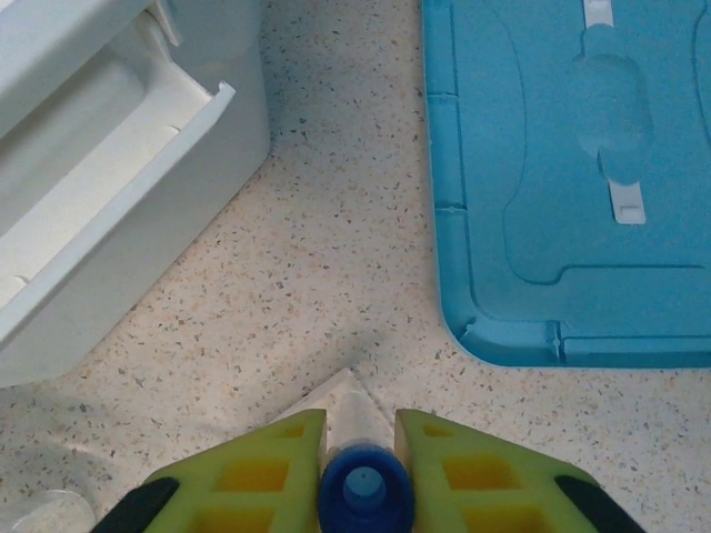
- Say whether the arm needs to shift left or right to align with the white bin at x=100, y=233.
- left
- Lateral offset direction of the light-blue lid at x=556, y=167 relative to the TCP: left or right?
- right
- on the wrist cam picture how far up or down is the white bin at x=100, y=233 from where the fingers aim
Roughly is fine.
- 36 mm up
- Approach-axis distance from fingertips to the light-blue lid at x=556, y=167, please. Roughly is fine.
- 201 mm
- The white bin at x=100, y=233 — how far ahead of the fingertips along the approach axis? Roughly is fine.
- 24 mm
- Using the camera on the wrist, should the hand be nudged up or down to point right at the light-blue lid at x=556, y=167?
- up
